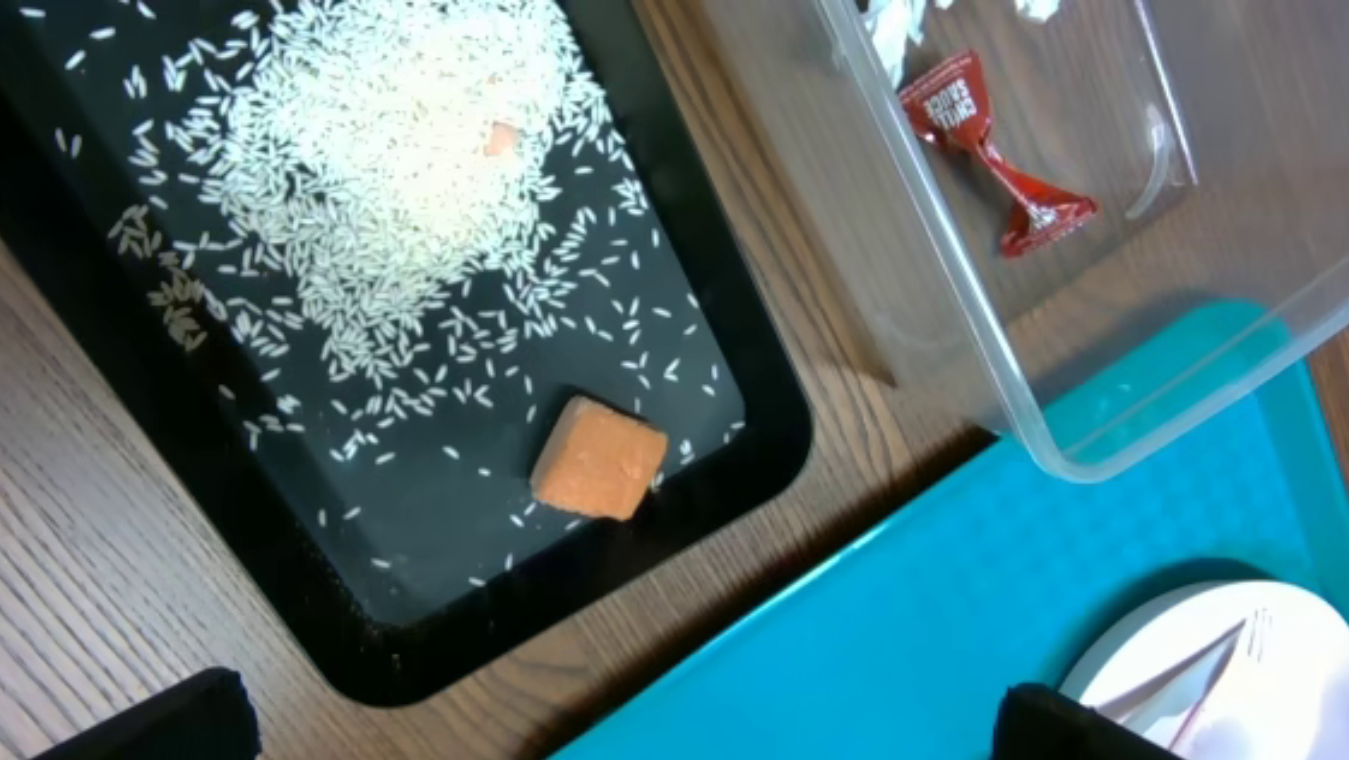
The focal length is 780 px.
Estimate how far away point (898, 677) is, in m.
0.348
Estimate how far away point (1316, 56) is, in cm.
27.2
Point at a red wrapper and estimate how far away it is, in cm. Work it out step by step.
Location: (946, 99)
Edge pixels: (936, 69), (1057, 239)
Size in pixels = sqrt((1057 - 936)**2 + (239 - 69)**2) = 209 px
Physical size ~ 8.0 cm
Depth = focal length * physical size / size in pixels = 780 * 8.0 / 209 = 29.9 cm
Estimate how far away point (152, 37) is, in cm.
23.7
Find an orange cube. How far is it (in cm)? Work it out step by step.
Location: (604, 453)
Edge pixels: (548, 440), (647, 489)
Size in pixels = sqrt((647 - 548)**2 + (489 - 440)**2) = 110 px
Physical size ~ 4.0 cm
Depth = focal length * physical size / size in pixels = 780 * 4.0 / 110 = 28.4 cm
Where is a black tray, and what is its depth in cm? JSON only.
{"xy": [412, 588], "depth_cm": 29.3}
